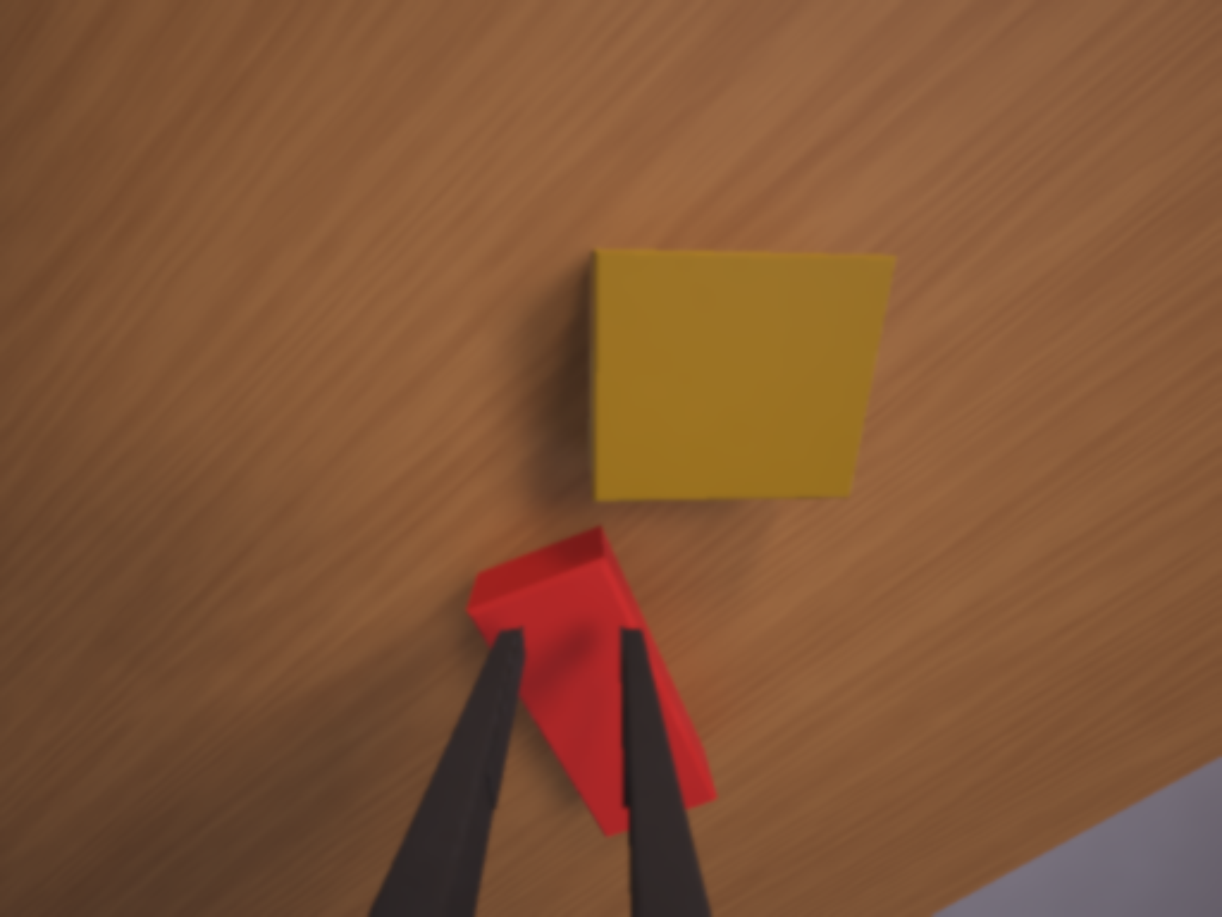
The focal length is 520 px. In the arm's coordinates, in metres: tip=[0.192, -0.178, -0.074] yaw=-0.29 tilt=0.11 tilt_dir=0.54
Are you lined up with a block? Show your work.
Block: at (583, 667)
Going straight down, the gripper lands at: (572, 609)
Offset right in the picture ≈ 0.003 m
Offset up in the picture ≈ -0.016 m
Picture right, in the arm's axes = (cos(yaw), sin(yaw)) = (cos(-0.29), sin(-0.29)) = (0.958, -0.286)
Picture up, in the arm's axes = (-sin(yaw), cos(yaw)) = (0.286, 0.958)
Move = offset right × picture right + offset up × picture up = 0.003 × (0.958, -0.286) + (-0.016) × (0.286, 0.958) = (-0.002, -0.016) m
Goal = tip + move = (0.192, -0.178) + (-0.002, -0.016) = (0.190, -0.194) m
Distance to move = √((-0.002)² + (-0.016)²) = 0.016 m
Lined up (within 0.02 m)? 0.016 < 0.02, so yes
